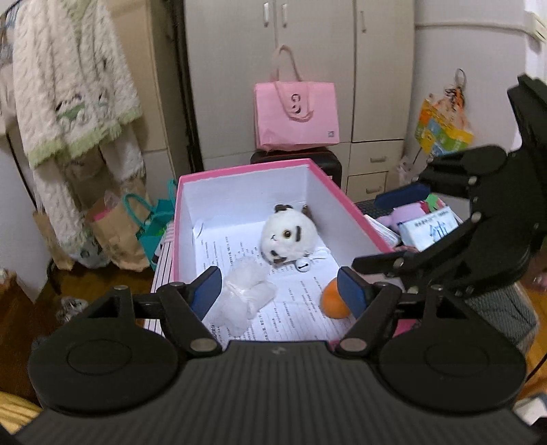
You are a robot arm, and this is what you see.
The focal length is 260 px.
The distance from the camera to the spot at pixel 238,234 comes out to 41.4 cm.
Checking the spot at pixel 116,293 against the spot at pixel 390,87, the farther from the camera turns out to be the spot at pixel 390,87.
In terms of distance to the camera, between the spot at pixel 423,135 and the spot at pixel 197,266 the larger belongs to the spot at pixel 423,135.
From the lens, the spot at pixel 473,287 is about 10.0 cm away.
The z-distance from the camera to the spot at pixel 410,80 is 103.7 cm.
In the real scene, the spot at pixel 423,135 and the spot at pixel 473,287 are separated by 107.2 cm, point to point.
